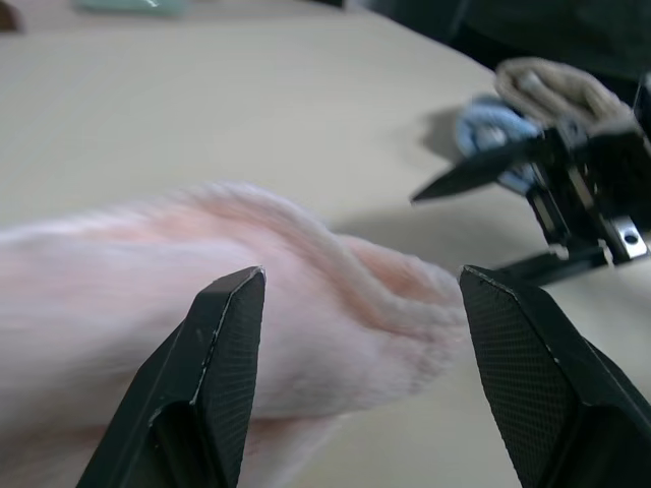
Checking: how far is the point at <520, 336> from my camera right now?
74 mm
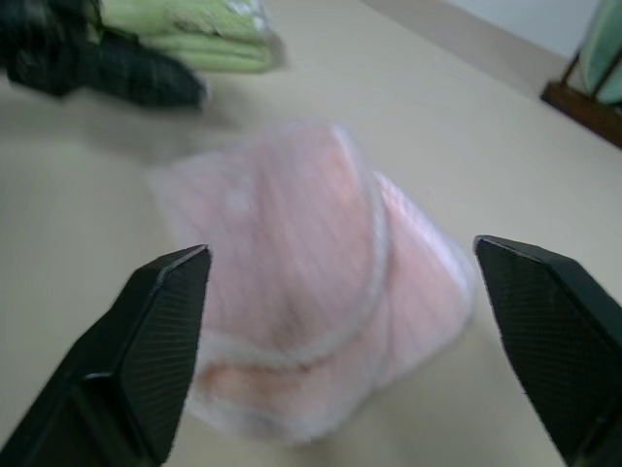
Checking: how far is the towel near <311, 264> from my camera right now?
205 mm
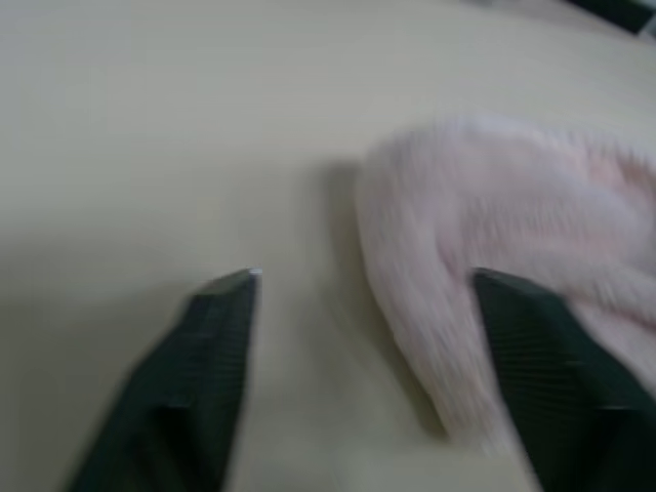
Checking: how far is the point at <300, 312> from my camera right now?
134 mm
